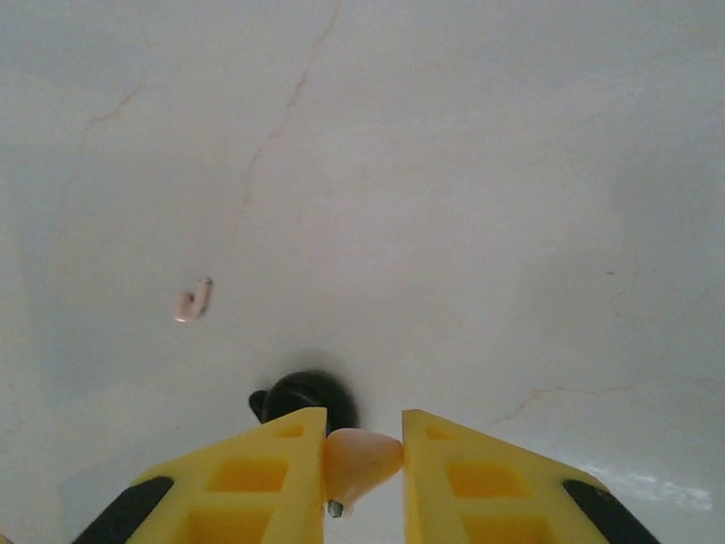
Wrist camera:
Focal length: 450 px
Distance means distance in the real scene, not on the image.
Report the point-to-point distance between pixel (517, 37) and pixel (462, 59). 20mm
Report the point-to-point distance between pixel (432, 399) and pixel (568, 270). 78mm
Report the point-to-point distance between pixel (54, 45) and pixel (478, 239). 327mm
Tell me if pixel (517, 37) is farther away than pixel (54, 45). no
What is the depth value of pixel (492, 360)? 173mm
